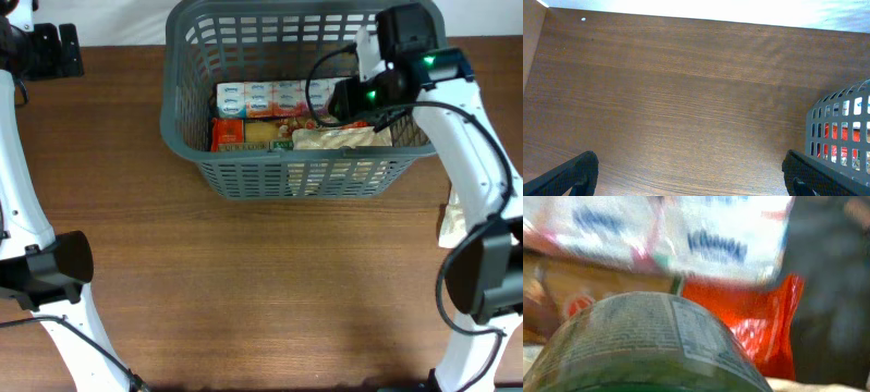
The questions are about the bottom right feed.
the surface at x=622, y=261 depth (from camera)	16.6 centimeters
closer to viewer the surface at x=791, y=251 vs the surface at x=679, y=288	the surface at x=679, y=288
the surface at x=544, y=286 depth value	19.1 centimeters
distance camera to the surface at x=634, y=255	16.1 centimeters
